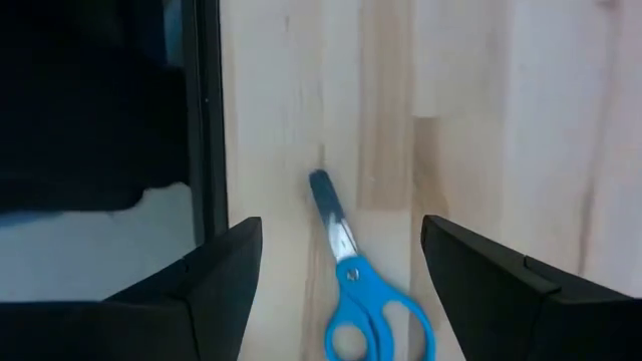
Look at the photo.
The photo shows the blue-handled scissors at <356, 292>, relative to the black frame rail at <206, 120>, on the right.
In this shot, the vertical image direction of the blue-handled scissors at <356, 292> with respect to the black frame rail at <206, 120> is down.
